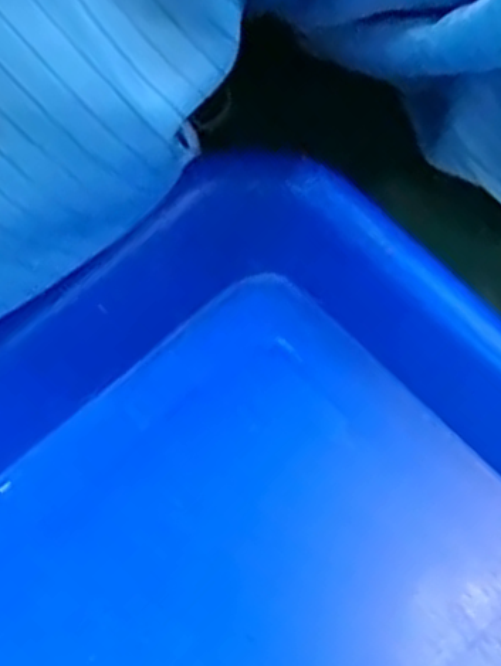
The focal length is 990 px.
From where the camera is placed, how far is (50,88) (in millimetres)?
171

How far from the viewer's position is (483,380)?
213 millimetres

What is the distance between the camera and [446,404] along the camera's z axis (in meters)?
0.222

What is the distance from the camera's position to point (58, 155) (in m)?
0.179

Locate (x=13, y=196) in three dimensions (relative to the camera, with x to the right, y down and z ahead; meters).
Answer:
(-0.041, -0.023, 0.183)

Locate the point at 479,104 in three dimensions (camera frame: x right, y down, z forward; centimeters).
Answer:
(5.0, -4.9, 21.8)

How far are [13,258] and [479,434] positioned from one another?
0.344 ft

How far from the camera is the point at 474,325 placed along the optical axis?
0.211 meters

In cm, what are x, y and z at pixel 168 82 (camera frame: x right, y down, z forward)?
(-1.4, -4.3, 18.2)

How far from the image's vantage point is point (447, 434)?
0.736 feet

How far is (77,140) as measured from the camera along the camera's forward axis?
0.178 metres

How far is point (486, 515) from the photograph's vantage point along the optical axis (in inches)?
8.72

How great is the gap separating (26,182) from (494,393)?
0.104 meters

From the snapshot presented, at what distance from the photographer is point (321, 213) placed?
23.0cm
